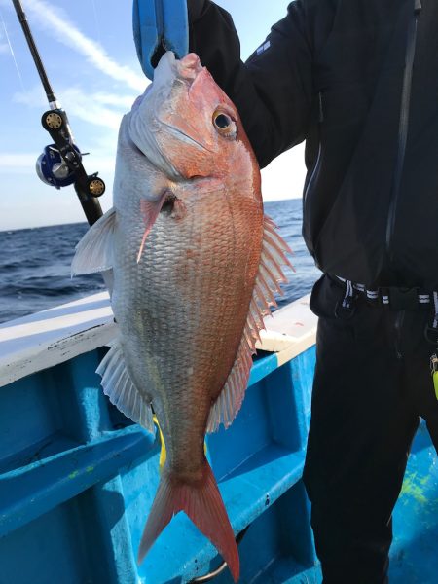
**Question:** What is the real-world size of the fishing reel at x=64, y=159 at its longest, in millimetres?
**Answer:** 110

